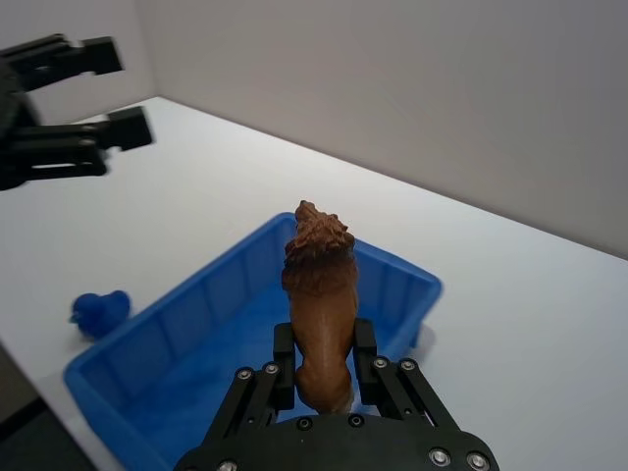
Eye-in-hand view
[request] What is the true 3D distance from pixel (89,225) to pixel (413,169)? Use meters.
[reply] 0.458 metres.
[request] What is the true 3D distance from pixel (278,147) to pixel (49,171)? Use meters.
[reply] 0.514 metres.
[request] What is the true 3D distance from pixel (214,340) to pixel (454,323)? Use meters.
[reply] 0.232 metres.
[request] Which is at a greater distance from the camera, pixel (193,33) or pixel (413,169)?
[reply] Pixel (193,33).
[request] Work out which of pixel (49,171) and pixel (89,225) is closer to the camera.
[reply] Pixel (49,171).
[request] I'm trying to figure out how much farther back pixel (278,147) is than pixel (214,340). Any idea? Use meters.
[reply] 0.317 metres.
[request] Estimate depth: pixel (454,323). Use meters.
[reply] 0.377 metres.
